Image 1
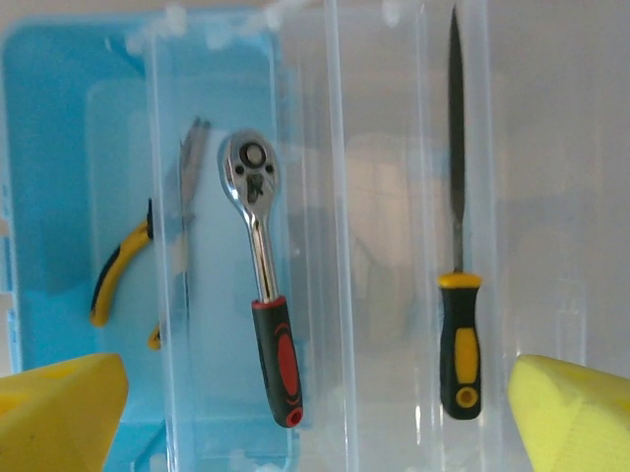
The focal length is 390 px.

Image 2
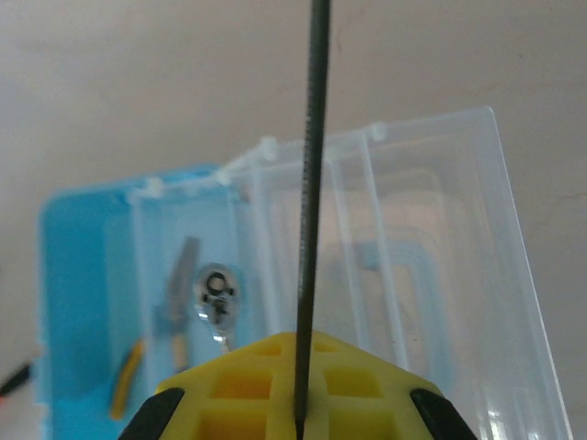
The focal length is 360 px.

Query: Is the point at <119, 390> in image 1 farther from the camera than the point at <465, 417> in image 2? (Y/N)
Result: N
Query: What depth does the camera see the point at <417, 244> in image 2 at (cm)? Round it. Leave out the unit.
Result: 29
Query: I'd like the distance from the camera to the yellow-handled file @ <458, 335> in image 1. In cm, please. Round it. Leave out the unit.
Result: 16
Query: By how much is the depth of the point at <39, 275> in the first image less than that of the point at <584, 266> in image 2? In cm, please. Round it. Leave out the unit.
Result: 5
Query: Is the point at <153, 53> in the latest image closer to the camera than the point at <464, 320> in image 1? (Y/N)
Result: N
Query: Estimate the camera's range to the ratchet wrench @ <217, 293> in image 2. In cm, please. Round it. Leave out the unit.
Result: 22
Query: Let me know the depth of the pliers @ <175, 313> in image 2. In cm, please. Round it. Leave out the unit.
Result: 31
